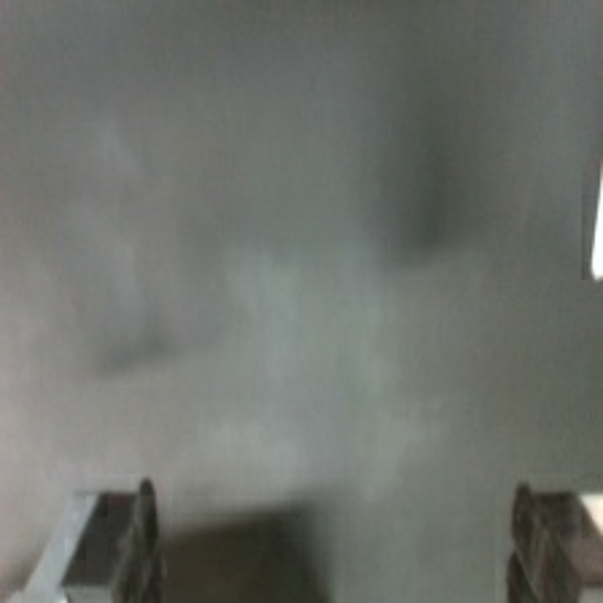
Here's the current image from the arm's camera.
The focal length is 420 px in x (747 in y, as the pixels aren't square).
Q1. Find the distance between the spot at pixel (135, 483) and the spot at pixel (343, 127).
A. 68 mm B. 243 mm C. 129 mm
A1. A

Q2. How far away does the spot at pixel (135, 483) sit from the point where this was shot?
A. 52 mm B. 104 mm
A2. B

Q3. The spot at pixel (577, 440) is how far from the camera?
A. 249 mm B. 128 mm
A3. B

Q4. Estimate depth: the spot at pixel (504, 327).
A. 467 mm B. 112 mm C. 55 mm D. 228 mm
A4. B

Q5. Tell me the distance from the viewpoint to the spot at pixel (57, 281).
A. 88 mm B. 54 mm C. 33 mm
A5. A

Q6. Report the depth value at the spot at pixel (343, 127).
A. 90 mm B. 368 mm C. 144 mm D. 230 mm
A6. A

Q7. how far between the spot at pixel (577, 440) and the spot at pixel (445, 44)
A. 386 mm B. 84 mm C. 180 mm D. 827 mm
A7. B

